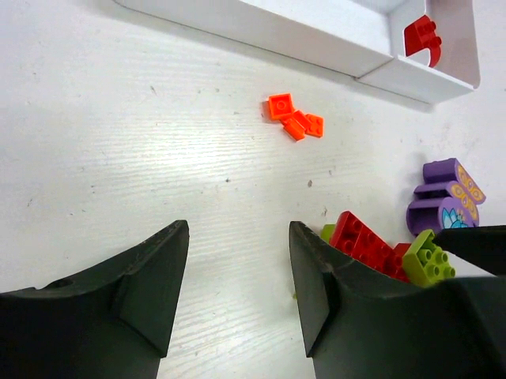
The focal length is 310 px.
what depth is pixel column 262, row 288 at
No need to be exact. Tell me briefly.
8 inches.
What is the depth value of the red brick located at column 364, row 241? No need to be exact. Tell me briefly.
Looks like 8 inches.
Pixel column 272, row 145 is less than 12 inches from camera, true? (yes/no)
Yes.
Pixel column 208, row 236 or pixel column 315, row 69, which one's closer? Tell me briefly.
Pixel column 208, row 236 is nearer.
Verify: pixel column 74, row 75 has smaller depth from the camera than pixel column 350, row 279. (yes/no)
No.
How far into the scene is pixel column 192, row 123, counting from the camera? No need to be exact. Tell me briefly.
Maybe 8 inches.
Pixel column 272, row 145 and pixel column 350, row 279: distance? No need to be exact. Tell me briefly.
I'd say 6 inches.
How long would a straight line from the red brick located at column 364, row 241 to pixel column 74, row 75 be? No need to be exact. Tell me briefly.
Around 8 inches, point to point.
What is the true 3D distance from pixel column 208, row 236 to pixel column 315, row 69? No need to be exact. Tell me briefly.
That's roughly 7 inches.
